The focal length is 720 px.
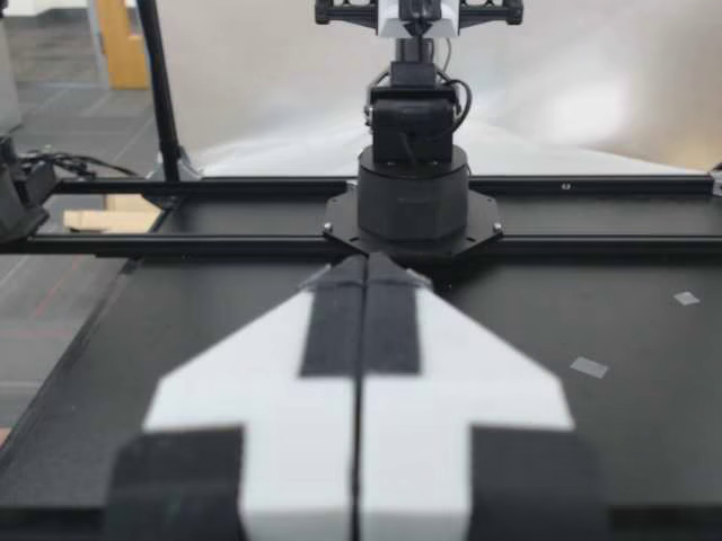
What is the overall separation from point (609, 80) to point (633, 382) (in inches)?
19.77

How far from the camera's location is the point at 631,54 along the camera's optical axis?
93.4 cm

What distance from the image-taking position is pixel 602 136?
0.986 metres

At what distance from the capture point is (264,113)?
977 millimetres

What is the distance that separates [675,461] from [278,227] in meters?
0.524

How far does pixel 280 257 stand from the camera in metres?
0.817

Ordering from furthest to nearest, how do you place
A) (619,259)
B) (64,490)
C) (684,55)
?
1. (684,55)
2. (619,259)
3. (64,490)

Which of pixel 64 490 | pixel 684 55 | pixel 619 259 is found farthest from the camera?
pixel 684 55

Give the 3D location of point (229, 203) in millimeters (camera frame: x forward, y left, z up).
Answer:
(948, 169, 102)

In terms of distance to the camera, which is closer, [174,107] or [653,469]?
[653,469]

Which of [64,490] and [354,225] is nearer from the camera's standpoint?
[64,490]

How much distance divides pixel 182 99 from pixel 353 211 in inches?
13.49

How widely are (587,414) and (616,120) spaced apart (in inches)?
21.32

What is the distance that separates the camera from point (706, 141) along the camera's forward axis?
0.981 metres

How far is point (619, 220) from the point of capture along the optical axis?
87.5 centimetres

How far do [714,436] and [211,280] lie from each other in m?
0.503

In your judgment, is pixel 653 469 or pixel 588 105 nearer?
pixel 653 469

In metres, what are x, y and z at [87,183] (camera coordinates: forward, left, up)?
(0.968, 0.364, 0.132)

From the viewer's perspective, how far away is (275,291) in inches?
29.65

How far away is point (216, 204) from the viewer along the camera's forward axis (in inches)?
37.21

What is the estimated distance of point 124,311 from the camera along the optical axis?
0.727 m

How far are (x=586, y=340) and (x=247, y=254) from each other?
38.0 cm

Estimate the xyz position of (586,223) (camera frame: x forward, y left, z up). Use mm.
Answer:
(871, -277, 70)
